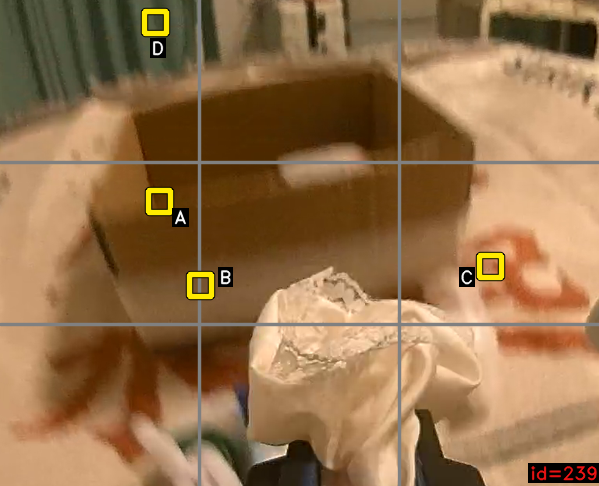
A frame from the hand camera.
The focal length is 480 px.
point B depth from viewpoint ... 260 mm
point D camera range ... 2072 mm
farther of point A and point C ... point A
